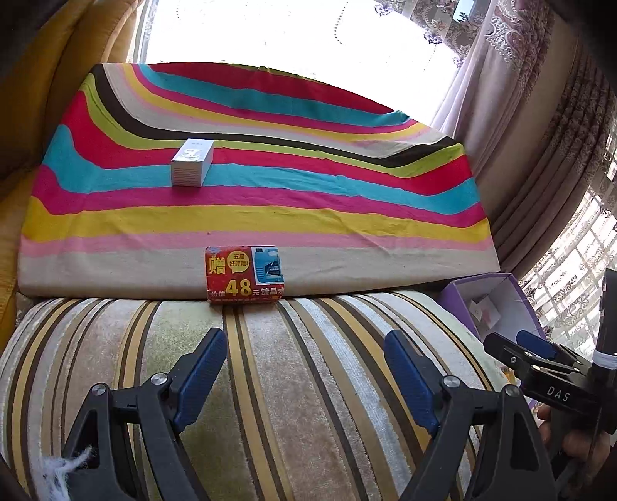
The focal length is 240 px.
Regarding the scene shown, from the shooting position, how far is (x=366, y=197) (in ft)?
1.202

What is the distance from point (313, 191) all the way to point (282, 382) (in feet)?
0.890

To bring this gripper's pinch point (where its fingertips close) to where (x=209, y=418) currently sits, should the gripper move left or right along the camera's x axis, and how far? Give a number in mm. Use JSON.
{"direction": "left", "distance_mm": 45}

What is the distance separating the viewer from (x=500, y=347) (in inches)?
5.30

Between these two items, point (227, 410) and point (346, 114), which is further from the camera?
point (346, 114)

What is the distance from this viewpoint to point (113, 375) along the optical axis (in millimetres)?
87

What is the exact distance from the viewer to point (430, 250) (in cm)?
32.7

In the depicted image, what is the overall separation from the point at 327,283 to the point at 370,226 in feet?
0.434

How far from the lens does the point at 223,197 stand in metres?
0.263

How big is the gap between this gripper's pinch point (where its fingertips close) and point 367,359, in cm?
4.8

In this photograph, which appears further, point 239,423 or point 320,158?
point 320,158

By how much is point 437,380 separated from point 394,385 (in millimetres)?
60

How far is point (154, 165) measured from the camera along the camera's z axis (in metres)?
0.272

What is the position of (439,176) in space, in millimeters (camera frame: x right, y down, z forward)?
(339, -226, 496)

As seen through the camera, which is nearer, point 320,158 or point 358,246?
point 358,246

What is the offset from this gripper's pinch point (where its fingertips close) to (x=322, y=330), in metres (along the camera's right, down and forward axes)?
(0.013, 0.009, 0.030)

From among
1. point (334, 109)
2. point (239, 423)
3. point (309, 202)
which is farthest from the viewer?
point (334, 109)

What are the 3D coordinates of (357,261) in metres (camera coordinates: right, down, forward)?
(0.058, -0.006, 0.257)

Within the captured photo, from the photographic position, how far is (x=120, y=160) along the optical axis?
25.9 cm

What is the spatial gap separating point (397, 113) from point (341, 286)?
0.712 meters

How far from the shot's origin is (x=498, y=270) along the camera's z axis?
391 millimetres

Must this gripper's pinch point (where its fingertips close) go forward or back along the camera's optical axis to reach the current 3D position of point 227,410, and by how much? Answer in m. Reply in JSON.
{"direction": "back", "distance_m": 0.034}

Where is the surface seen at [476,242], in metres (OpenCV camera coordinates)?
(0.381, -0.053, 0.426)

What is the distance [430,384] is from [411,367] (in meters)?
0.012

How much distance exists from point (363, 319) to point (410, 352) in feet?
0.304

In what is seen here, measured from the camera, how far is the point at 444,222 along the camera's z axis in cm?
42.7

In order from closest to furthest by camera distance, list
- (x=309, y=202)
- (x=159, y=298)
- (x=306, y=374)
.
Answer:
(x=306, y=374)
(x=159, y=298)
(x=309, y=202)
